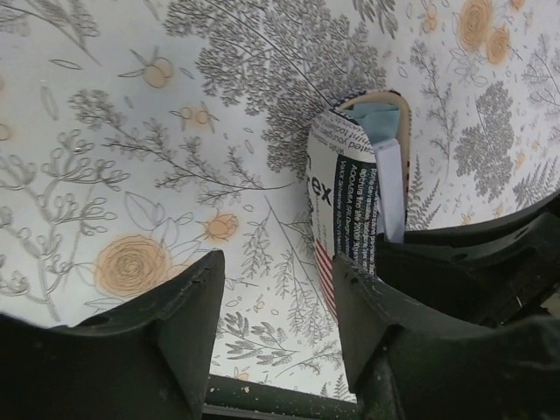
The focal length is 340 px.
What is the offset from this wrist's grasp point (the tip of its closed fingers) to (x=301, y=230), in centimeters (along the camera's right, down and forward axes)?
(1.6, -0.7, 9.7)

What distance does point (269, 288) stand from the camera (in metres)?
0.250

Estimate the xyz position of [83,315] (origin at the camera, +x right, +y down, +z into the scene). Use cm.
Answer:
(-11.0, 5.7, 18.8)

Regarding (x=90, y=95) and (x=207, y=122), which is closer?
(x=90, y=95)

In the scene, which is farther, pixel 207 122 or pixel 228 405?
pixel 228 405

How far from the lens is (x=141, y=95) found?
0.165 metres

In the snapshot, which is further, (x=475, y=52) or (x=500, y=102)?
(x=500, y=102)

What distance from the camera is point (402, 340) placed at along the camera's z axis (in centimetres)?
6.1

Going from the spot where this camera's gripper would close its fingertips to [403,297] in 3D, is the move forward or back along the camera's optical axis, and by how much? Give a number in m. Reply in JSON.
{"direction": "back", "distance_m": 0.056}

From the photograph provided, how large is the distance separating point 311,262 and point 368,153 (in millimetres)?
123

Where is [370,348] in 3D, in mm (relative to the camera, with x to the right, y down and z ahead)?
(22, 33, 82)

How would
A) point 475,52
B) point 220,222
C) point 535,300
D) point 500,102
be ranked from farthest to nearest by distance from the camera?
point 500,102 > point 475,52 > point 220,222 > point 535,300

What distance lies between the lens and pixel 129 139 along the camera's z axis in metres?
0.169

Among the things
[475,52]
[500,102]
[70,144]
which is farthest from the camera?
[500,102]

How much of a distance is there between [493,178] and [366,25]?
0.770 feet

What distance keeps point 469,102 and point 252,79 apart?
0.207 meters

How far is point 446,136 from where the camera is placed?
29.2cm

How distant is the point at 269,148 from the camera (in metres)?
0.210

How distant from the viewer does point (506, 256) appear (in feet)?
0.461

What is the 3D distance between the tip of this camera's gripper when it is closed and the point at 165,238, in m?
0.080

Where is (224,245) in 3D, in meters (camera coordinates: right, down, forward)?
(-0.036, 0.021, 0.218)

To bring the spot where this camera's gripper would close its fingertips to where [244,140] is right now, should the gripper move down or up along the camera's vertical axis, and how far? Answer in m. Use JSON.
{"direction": "up", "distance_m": 0.062}

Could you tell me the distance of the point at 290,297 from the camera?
0.868ft

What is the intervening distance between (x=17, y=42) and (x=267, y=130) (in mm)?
121

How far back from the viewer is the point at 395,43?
0.231 m

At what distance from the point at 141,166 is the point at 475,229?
0.182 m

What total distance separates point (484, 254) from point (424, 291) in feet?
0.155
